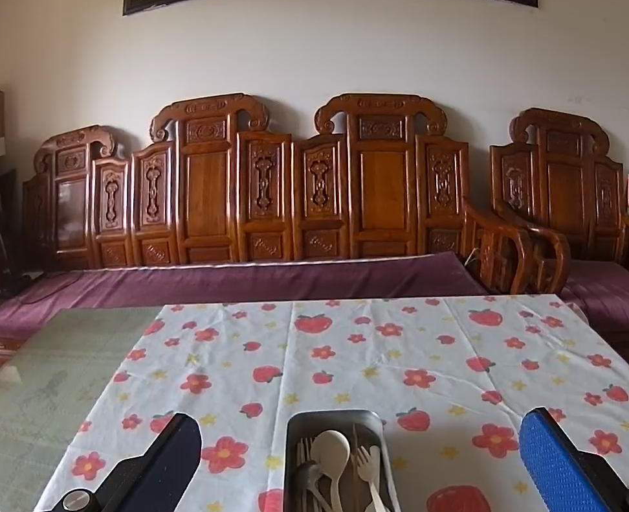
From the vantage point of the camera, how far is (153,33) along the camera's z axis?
1466mm

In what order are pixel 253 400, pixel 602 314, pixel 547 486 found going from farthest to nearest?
pixel 602 314 → pixel 253 400 → pixel 547 486

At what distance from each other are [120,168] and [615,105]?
2.287 metres

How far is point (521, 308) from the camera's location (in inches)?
33.54

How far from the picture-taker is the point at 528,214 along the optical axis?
4.892 ft

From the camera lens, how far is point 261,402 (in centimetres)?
60.1

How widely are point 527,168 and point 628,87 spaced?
0.775 m

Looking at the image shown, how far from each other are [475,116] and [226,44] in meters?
1.079

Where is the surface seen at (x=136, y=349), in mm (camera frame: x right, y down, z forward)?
(-379, 184, 761)

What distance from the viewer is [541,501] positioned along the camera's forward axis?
0.360 metres

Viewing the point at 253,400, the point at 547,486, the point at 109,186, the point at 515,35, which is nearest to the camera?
the point at 547,486

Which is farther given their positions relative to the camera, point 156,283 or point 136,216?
point 136,216

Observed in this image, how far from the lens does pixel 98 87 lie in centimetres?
154.4

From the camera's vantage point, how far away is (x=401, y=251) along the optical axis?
1.547m

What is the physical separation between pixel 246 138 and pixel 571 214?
1.407 metres

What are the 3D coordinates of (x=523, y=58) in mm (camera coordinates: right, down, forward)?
(860, -886, 1399)

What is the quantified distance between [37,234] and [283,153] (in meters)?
1.288

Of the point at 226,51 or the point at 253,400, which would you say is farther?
the point at 226,51

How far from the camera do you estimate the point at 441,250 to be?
1.545m

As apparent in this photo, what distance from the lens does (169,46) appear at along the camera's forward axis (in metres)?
1.486

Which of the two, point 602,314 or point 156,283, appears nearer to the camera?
point 602,314

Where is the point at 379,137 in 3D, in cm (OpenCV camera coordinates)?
(24.6, -47.3, 151.2)

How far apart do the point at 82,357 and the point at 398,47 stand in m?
1.516
